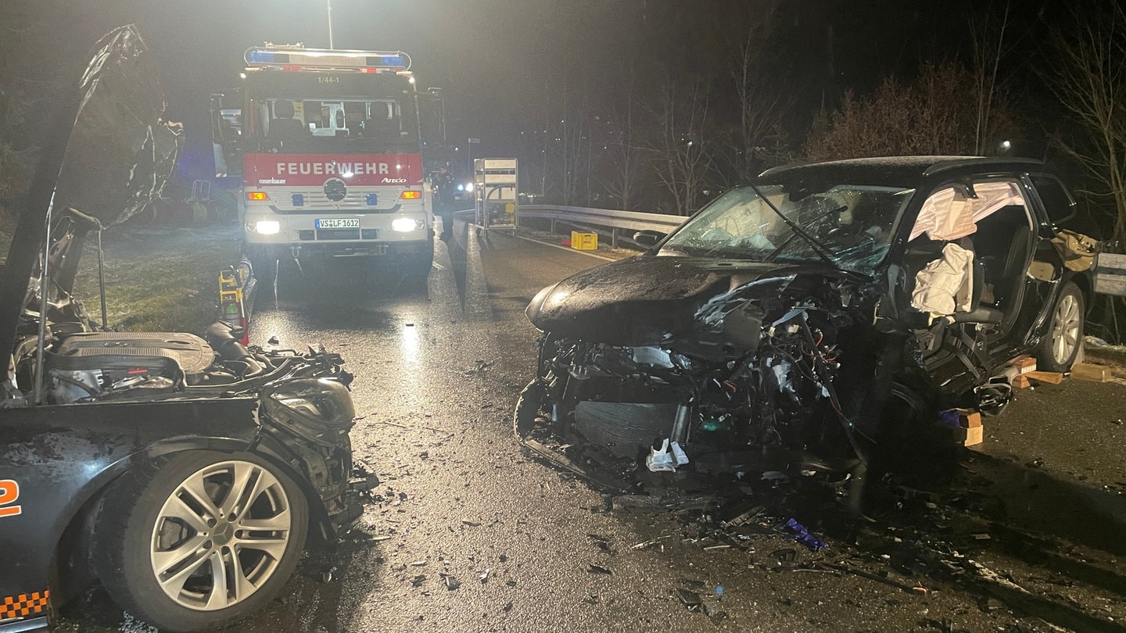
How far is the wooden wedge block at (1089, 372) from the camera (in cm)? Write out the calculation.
Edges: (1070, 371), (1112, 377)
Actual size ≈ 35.6 cm
Size in the image = √((1112 − 1070)² + (377 − 371)²) = 42 px
Focal length ≈ 730 px
Distance = focal length × actual size ÷ size in the image = 730 × 35.6 ÷ 42 = 618.8 cm
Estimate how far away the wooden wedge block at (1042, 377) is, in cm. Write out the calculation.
Edges: (1021, 374), (1063, 379)
Actual size ≈ 34.0 cm
Size in the image = √((1063 − 1021)² + (379 − 374)²) = 42 px
Distance = focal length × actual size ÷ size in the image = 730 × 34.0 ÷ 42 = 591.0 cm
